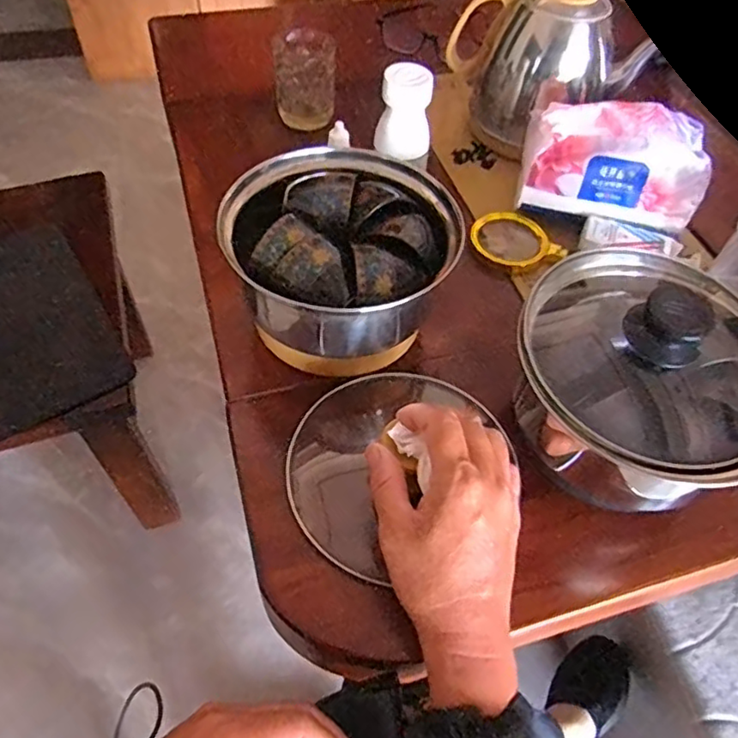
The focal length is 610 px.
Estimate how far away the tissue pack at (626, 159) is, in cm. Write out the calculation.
Edges: (524, 142), (711, 176)
Physical size ≈ 16.5 cm
Apparent size = √((711 − 524)² + (176 − 142)²) = 190 px
Distance = focal length × physical size ÷ apparent size = 610 × 16.5 ÷ 190 = 53.0 cm
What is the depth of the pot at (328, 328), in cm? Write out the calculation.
Edges: (215, 233), (466, 233)
Physical size ≈ 18.5 cm
Apparent size = 466 − 215 = 251 px
Distance = focal length × physical size ÷ apparent size = 610 × 18.5 ÷ 251 = 45.0 cm
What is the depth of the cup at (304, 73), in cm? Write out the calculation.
Edges: (304, 27), (304, 131)
Physical size ≈ 10.7 cm
Apparent size = 131 − 27 = 104 px
Distance = focal length × physical size ÷ apparent size = 610 × 10.7 ÷ 104 = 62.8 cm
